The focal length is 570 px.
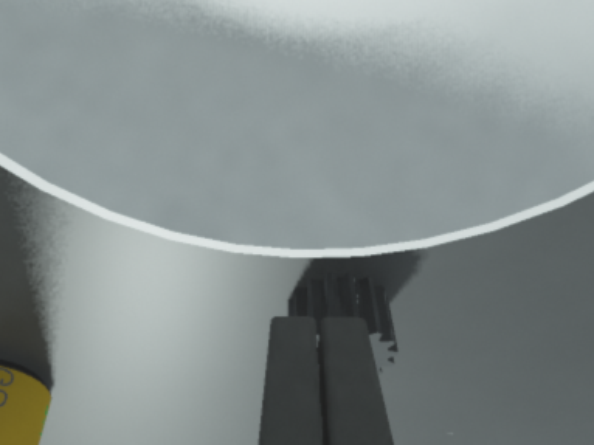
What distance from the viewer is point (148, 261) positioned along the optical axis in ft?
0.658

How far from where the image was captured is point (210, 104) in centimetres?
13.6

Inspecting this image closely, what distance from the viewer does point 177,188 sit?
13.6cm

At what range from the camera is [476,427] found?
311mm

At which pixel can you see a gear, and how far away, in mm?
[349, 304], 202 mm

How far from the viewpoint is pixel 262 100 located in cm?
13.8

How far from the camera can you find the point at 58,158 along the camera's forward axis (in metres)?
0.122

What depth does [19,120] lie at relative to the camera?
116 mm

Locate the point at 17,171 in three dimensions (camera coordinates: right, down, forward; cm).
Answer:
(-6.0, -1.1, 11.8)

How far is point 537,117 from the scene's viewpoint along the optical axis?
5.20 inches
